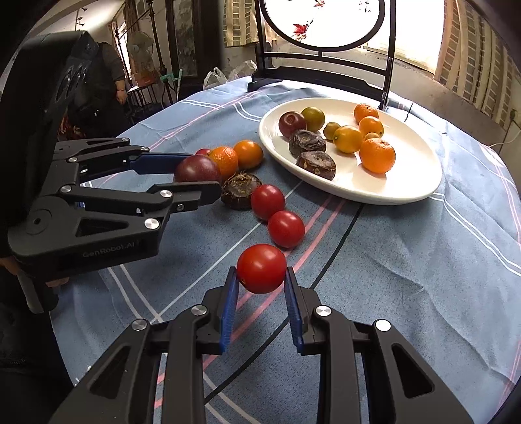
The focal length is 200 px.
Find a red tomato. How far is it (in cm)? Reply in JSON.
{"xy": [261, 265], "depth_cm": 10.5}
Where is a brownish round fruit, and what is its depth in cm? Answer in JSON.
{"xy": [331, 127], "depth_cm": 23.3}
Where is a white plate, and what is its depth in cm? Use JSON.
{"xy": [415, 175], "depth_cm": 19.7}
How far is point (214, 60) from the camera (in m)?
1.193
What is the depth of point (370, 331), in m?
0.064
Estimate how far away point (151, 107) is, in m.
2.290
